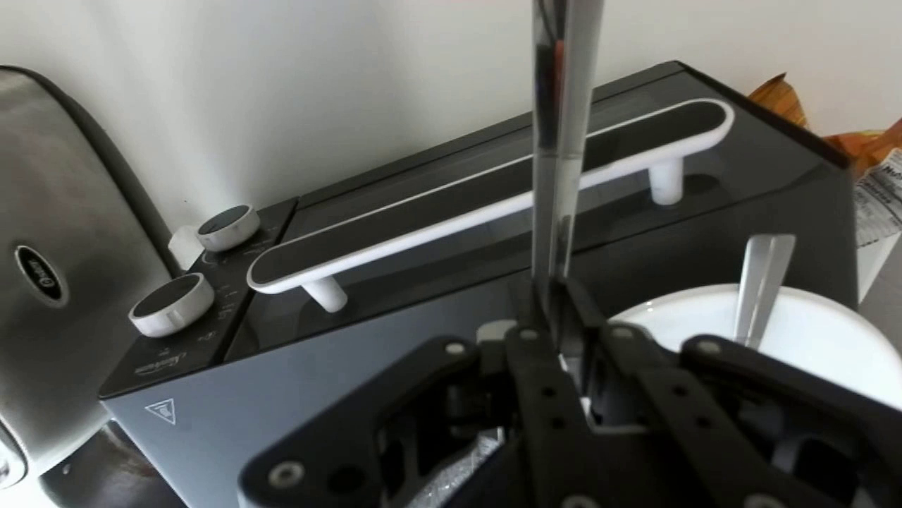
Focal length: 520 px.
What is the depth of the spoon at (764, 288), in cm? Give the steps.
True size ≈ 1.4 cm
Endpoints: (741, 281), (777, 293)
Size in pixels = sqrt((777 - 741)^2 + (293 - 281)^2) = 38 px
Distance from the camera = focal length * true size / size in pixels = 520 * 1.4 / 38 = 19.2 cm
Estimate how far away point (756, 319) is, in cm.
19.8
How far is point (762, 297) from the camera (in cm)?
19.3
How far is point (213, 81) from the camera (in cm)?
39.1
